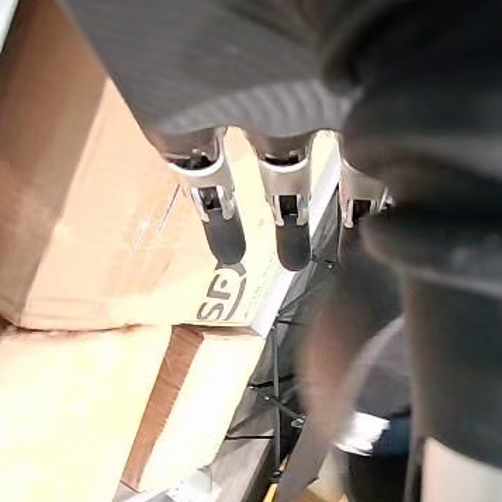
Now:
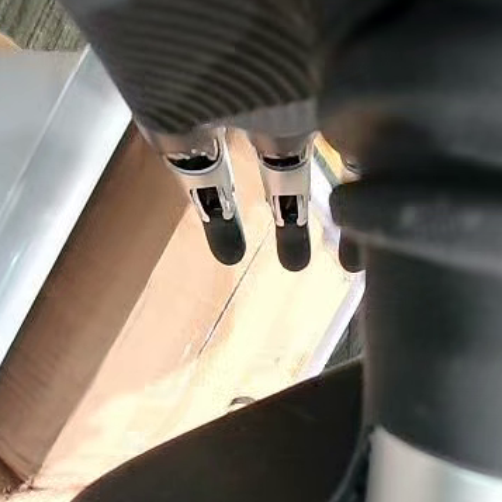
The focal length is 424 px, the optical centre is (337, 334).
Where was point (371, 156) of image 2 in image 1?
on the gripper
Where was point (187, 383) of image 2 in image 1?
[164, 232]
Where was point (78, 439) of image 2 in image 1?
[57, 281]
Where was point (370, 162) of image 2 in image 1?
on the gripper
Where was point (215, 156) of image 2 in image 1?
on the gripper
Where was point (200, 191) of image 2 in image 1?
on the gripper
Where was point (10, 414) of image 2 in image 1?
out of view
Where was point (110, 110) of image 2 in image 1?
out of view
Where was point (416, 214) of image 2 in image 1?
on the gripper
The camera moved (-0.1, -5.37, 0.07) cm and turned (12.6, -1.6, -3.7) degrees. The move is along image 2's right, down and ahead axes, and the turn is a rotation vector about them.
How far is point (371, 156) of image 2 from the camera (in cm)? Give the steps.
Match in image 1: it moves with the camera, so can't triangulate
Estimated depth: about 5.7 cm
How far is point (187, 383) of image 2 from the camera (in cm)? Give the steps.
Match in image 1: (164, 232)
Lens distortion: small
Without the rotation = (164, 232) rotated by (-12.6, 1.6, 3.7) degrees = (186, 318)
Disparity in y = 318 - 383 = -65 px
Pixels from centre = 318 - 334 = -16 px
Depth = (focal length * move down - pixels from centre * move ahead) / disparity = (424 * (-5.37) - (-16) * 0.07) / (-65) = (-2276.88 - (-1.12)) / (-65) = -2275.76 / (-65) = 35.0 cm
